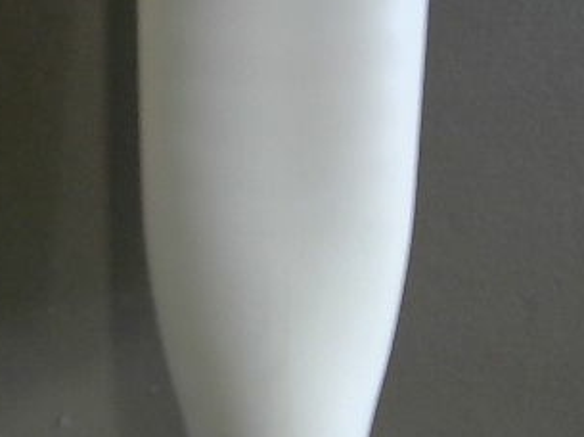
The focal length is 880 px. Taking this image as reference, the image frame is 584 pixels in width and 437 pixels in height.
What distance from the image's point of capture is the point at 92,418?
20.9 cm

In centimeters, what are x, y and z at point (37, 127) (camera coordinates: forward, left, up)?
(19.4, 5.7, 2.0)

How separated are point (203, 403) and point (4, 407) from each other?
0.371ft

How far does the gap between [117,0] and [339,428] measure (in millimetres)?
113

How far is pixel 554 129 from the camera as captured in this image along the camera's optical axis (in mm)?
192

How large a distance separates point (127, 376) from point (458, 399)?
0.246 ft

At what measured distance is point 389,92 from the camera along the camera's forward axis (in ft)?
0.36

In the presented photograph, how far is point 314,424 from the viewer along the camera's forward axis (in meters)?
0.11

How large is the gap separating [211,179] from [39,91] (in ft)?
0.33

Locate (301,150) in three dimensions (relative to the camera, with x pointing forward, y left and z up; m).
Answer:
(0.106, -0.001, 0.008)

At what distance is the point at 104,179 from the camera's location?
0.20m

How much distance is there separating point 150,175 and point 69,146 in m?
0.09

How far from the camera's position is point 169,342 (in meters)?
0.12

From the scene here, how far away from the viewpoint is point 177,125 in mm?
109

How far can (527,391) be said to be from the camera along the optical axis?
0.674 ft

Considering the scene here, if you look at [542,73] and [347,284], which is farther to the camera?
[542,73]

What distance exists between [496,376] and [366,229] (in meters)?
0.11

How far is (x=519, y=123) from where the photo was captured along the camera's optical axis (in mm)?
192

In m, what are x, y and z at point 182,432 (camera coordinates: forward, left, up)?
(0.209, 0.026, -0.050)

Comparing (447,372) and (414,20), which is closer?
(414,20)

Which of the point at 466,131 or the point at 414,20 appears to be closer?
the point at 414,20
